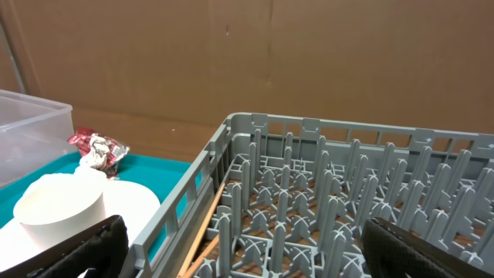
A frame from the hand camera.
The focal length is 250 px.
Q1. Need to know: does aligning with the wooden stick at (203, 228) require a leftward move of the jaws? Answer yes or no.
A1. Yes.

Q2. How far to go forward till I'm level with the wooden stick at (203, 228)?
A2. 6.3 in.

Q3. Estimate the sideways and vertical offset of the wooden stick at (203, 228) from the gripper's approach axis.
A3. Left: 2.0 in; down: 6.1 in.

